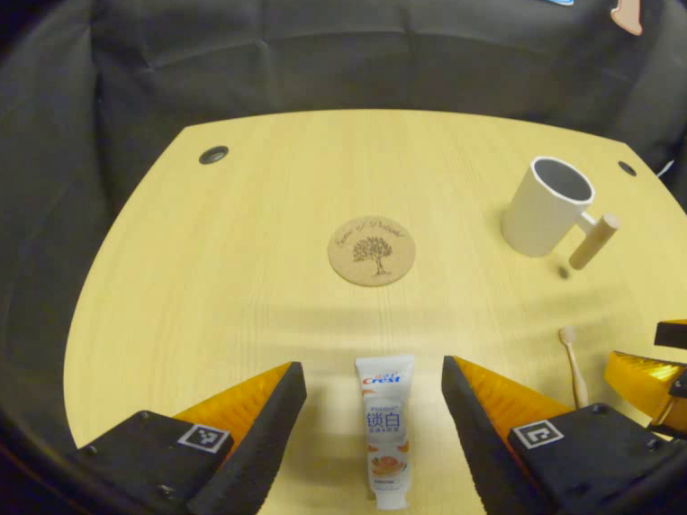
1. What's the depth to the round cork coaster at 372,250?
30.7 centimetres
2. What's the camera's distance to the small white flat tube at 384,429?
17.8 centimetres
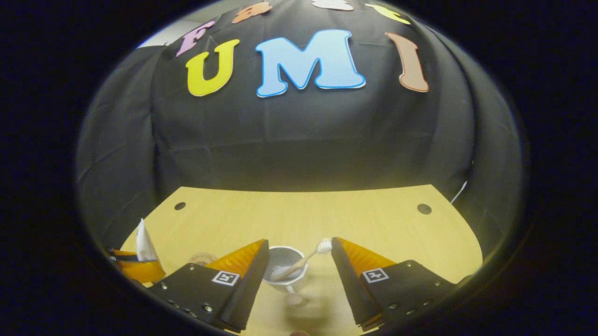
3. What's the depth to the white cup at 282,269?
21.7 centimetres
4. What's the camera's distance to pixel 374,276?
6.0 centimetres
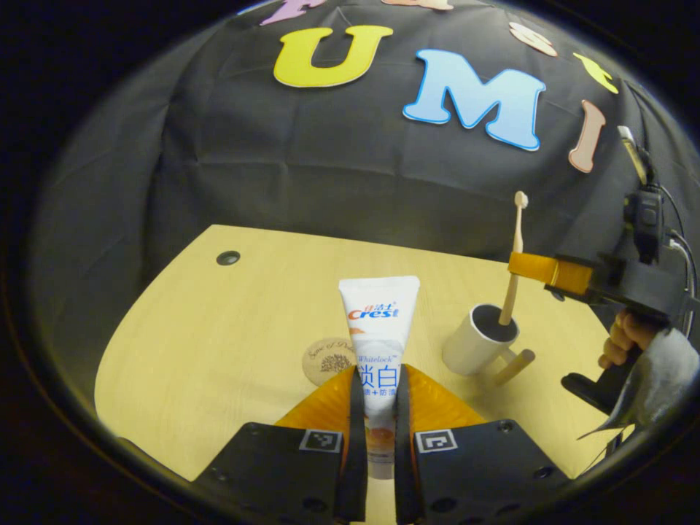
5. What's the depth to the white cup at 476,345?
24.6 centimetres
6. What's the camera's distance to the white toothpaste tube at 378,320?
9.7 centimetres
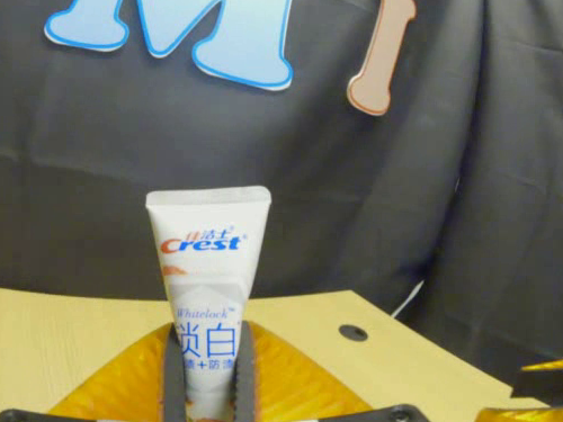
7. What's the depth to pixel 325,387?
9.8 centimetres
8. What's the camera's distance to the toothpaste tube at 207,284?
10.3 centimetres
